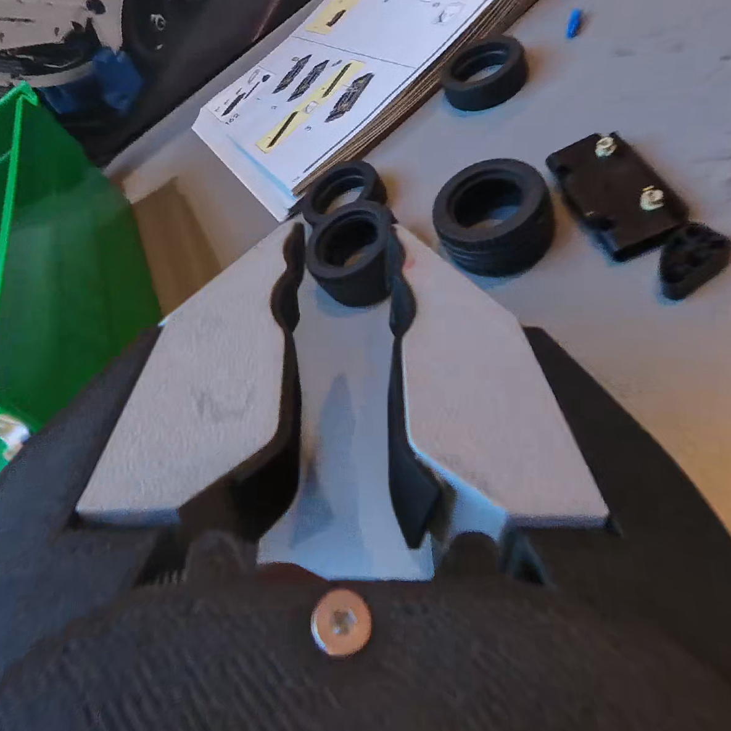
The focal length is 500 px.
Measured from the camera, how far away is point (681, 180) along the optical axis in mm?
173

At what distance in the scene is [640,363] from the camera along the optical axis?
156mm

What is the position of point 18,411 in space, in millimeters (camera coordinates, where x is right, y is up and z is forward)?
(-88, -10, 127)

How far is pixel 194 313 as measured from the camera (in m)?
0.096

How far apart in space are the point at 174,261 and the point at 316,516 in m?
0.190

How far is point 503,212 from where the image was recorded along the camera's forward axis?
0.656 ft

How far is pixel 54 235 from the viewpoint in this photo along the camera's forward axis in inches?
7.76

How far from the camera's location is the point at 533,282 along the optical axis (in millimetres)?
182

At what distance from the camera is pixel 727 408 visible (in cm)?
14.2

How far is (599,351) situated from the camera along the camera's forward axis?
16.2 centimetres

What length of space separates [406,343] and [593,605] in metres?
0.046

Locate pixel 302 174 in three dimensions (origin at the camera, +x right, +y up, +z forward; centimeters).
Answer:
(-3.5, 10.5, 25.2)

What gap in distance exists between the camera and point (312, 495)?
0.187 m

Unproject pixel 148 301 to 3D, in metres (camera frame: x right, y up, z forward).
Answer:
(-0.120, 0.038, 0.266)

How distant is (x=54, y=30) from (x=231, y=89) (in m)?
0.141

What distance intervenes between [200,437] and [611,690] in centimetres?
5.5
